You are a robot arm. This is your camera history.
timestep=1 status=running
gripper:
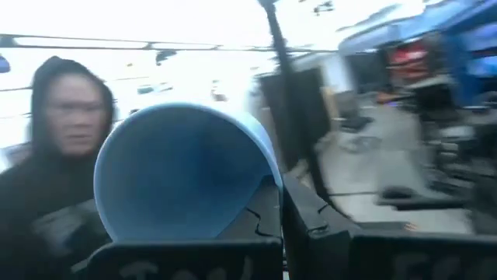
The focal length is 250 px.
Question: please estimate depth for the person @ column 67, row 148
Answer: 57 cm

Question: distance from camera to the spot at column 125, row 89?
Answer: 352 cm

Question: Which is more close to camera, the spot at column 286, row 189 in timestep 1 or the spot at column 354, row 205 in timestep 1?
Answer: the spot at column 286, row 189 in timestep 1

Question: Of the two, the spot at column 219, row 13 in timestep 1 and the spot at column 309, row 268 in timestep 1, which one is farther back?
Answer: the spot at column 219, row 13 in timestep 1

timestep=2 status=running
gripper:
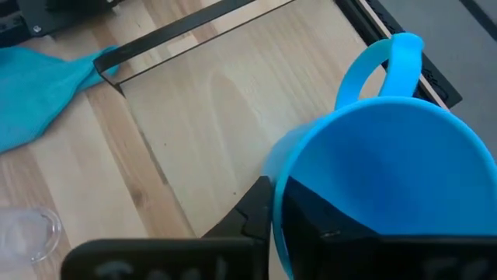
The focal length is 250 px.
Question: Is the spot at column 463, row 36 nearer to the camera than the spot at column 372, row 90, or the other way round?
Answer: the spot at column 372, row 90

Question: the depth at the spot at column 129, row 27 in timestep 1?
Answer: 347 cm

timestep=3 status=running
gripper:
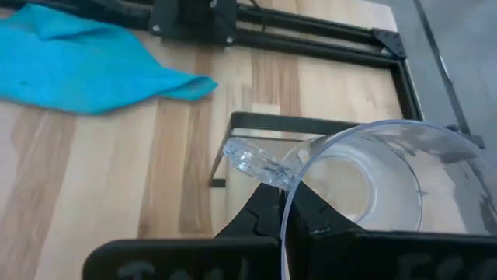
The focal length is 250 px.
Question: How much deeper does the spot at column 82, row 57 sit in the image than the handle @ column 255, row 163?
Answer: 22 cm

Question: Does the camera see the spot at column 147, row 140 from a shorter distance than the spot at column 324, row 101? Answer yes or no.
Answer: yes

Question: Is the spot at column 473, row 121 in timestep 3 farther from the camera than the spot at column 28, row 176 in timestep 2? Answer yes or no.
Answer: yes

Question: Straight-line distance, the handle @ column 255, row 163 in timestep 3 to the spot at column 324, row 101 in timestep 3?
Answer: 33 cm

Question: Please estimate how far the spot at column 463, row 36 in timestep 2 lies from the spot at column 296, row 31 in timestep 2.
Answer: 178 cm

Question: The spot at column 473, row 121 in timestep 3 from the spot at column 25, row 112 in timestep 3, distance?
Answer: 240 cm

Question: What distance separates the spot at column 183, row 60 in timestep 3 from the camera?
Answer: 38 cm

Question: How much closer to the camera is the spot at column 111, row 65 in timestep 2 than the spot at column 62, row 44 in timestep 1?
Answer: 296 cm

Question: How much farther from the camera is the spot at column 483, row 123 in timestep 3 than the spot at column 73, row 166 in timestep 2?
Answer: 147 cm

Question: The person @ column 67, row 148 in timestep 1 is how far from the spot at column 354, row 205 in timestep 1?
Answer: 288 cm

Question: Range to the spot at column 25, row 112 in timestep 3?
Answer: 30 cm

